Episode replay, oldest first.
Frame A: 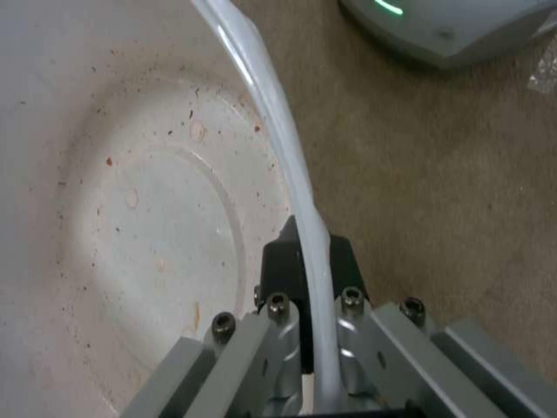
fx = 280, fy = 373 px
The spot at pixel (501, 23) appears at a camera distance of 17.2 inches.
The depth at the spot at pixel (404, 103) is 25.4 inches.
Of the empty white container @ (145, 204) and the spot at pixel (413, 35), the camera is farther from the spot at pixel (413, 35).
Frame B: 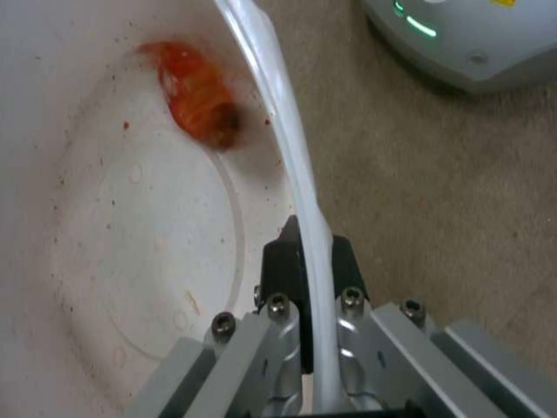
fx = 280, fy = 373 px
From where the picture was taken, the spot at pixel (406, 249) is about 26.5 inches away.
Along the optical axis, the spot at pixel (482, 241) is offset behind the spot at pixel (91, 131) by 16.9 inches.
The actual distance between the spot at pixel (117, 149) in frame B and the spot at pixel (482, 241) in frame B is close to 27.7 inches.
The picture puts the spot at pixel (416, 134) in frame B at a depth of 25.9 inches.
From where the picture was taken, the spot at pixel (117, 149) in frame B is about 7.4 inches away.
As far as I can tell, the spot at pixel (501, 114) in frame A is 23.0 inches from the camera.
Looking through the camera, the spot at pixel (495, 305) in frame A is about 24.1 inches away.
